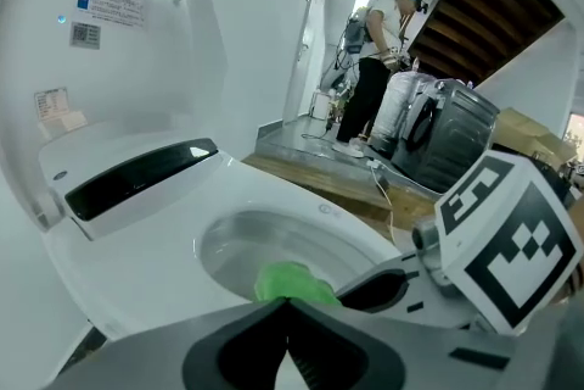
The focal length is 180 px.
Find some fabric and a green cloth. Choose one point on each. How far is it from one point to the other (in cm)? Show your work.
Fabric: pixel (364, 102), depth ≈ 129.8 cm
Green cloth: pixel (278, 278), depth ≈ 14.6 cm
Offset in the image plane ≈ 112.0 cm
Depth offset = 129.8 - 14.6 = 115.2 cm
Straight-line distance = sqrt(offset in the image plane^2 + depth offset^2) = sqrt(112.0^2 + 115.2^2) = 160.7 cm
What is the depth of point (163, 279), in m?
0.167
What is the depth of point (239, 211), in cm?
34.0
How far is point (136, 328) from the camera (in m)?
0.118
